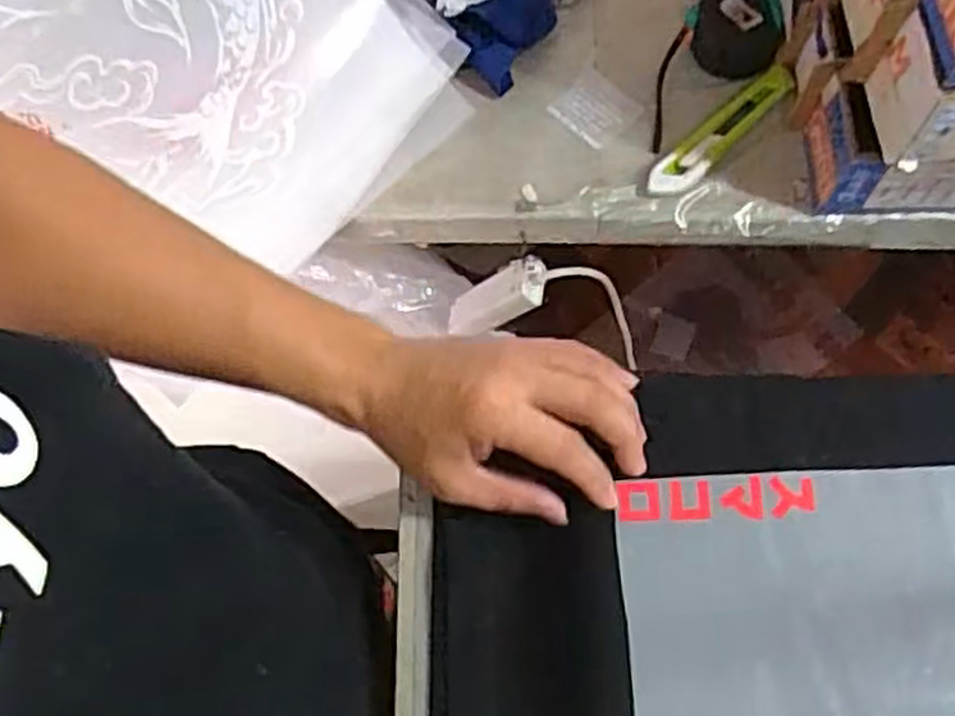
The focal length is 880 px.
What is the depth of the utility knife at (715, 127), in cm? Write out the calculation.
Opposite edges: (650, 195), (791, 71)
Real span across the view: about 14.5 cm
Span in pixels = sqrt((791 - 650)^2 + (195 - 71)^2) = 188 px
Depth = focal length * real span / span in pixels = 880 * 14.5 / 188 = 67.9 cm
